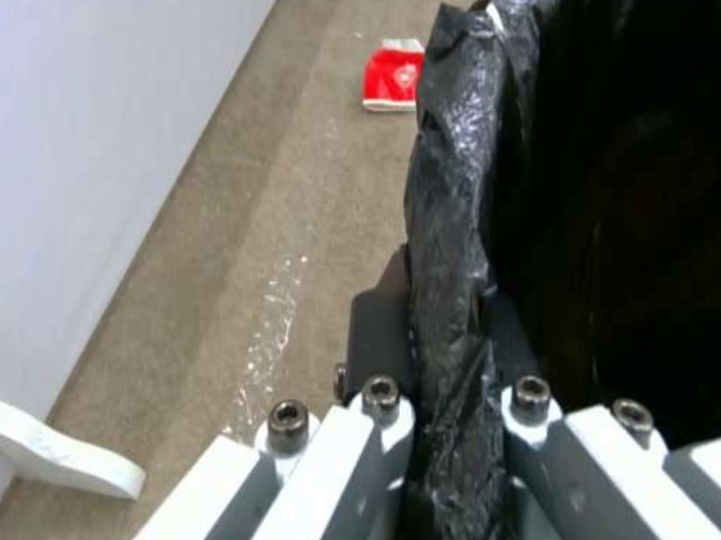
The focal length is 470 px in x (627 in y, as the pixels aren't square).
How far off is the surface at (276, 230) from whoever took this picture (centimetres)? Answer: 76.1 cm
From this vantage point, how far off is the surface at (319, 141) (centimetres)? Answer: 87.2 cm
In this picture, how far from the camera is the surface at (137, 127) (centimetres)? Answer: 68.9 cm
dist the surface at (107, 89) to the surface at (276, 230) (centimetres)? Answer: 26.9 cm
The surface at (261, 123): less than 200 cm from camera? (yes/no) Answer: Yes
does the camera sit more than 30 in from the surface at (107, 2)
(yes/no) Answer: No
